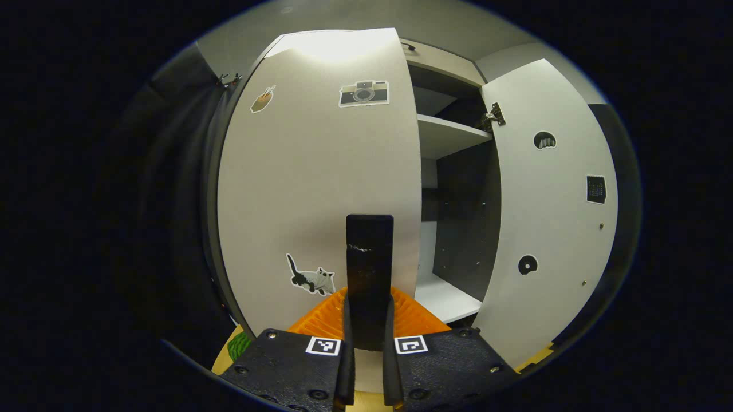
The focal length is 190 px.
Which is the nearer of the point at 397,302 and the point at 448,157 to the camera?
the point at 397,302

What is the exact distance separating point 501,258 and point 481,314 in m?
0.175

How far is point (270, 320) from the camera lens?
0.619ft

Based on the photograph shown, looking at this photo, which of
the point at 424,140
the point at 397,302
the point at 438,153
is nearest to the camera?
the point at 397,302

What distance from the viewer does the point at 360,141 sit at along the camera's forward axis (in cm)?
15.7

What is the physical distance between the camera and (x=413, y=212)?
0.152 meters

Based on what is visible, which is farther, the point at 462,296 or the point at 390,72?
the point at 462,296

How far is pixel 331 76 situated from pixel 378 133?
114mm

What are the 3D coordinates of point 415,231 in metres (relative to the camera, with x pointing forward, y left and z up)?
(0.152, -0.042, -0.022)

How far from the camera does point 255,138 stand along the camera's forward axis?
17.7 centimetres

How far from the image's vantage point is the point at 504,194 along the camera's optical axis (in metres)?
0.288

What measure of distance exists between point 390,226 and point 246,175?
17.9 centimetres

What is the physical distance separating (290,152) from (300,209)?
0.069 m

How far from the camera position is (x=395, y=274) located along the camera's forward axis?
6.05 inches

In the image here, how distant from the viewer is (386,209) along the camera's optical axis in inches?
6.09

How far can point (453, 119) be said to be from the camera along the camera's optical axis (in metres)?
0.427

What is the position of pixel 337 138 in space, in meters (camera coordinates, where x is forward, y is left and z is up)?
(0.161, 0.027, 0.076)

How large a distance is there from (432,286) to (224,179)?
22.79 inches

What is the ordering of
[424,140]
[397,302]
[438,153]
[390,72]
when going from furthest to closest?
[438,153] > [424,140] > [390,72] > [397,302]

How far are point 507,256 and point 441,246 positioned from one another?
286 mm

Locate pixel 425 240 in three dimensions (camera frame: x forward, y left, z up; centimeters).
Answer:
(58.8, -20.1, -12.1)

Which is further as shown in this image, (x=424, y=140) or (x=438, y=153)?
(x=438, y=153)

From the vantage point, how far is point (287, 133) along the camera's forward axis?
6.72 inches
